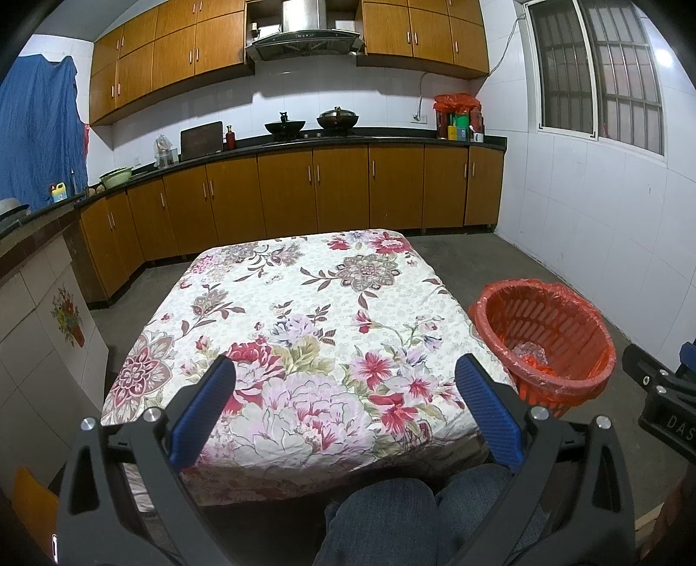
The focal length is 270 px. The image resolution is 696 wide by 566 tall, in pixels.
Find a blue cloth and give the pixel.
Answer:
(39, 130)

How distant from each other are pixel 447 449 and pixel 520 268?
5.560 feet

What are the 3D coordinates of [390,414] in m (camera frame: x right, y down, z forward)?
(0.046, 0.135, 0.250)

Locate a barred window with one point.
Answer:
[600,70]

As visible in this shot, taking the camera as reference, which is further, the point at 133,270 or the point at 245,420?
the point at 133,270

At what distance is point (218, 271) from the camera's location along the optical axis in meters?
0.557

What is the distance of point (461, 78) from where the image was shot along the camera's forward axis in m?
1.807

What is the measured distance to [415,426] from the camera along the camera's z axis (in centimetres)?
23.7

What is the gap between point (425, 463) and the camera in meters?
0.252

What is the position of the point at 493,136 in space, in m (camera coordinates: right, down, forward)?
(1.269, -1.264, 1.785)

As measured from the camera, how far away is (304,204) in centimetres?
179.2

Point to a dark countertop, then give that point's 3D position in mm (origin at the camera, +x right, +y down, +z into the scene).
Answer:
[348, 140], at (13, -959, 1612)

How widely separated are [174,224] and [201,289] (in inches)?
64.15

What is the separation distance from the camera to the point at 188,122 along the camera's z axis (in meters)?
1.756

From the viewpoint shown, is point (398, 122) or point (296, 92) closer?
point (296, 92)

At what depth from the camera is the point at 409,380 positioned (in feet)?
0.944

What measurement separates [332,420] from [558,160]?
76.41 inches

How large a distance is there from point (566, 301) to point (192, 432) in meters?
0.593

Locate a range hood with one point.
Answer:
[304, 39]

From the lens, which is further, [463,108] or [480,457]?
[463,108]

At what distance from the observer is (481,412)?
0.082 m
